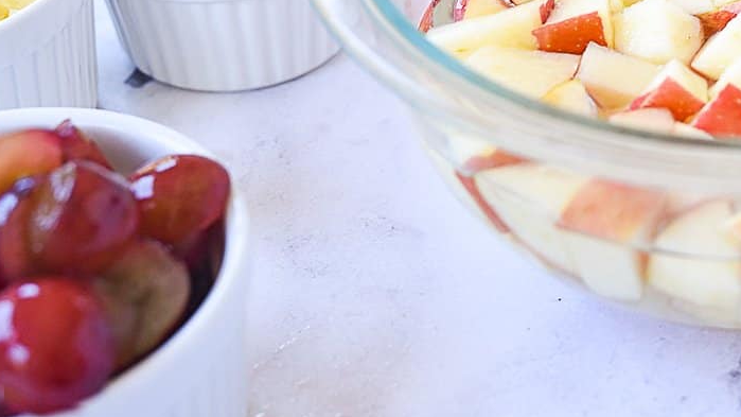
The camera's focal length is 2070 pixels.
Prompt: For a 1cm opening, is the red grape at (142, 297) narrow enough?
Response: No.

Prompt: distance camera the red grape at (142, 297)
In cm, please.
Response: 45cm or so.

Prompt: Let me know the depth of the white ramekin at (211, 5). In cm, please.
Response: 59cm.

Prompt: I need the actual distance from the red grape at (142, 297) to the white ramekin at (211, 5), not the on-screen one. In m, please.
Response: That's roughly 0.16m.

